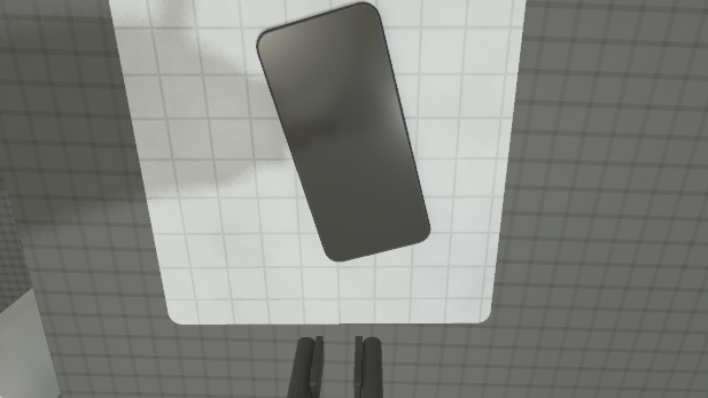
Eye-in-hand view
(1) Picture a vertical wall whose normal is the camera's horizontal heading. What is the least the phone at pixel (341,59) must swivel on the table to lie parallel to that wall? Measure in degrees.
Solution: around 74 deg
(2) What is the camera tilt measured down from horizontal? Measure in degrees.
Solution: around 71 deg
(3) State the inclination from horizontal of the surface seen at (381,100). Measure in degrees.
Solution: around 0 deg
